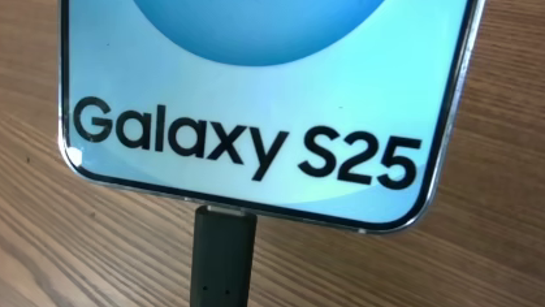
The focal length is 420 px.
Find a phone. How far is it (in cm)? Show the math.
Pixel: (264, 68)
Opposite edges: (60, 94), (459, 94)
Size in pixels = 459 − 60 = 399 px
Actual size ≈ 7.0 cm
Distance from the camera = focal length × actual size / size in pixels = 420 × 7.0 / 399 = 7.4 cm
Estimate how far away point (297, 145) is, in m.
0.073
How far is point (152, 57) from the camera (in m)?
0.076
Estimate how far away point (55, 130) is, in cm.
40.4
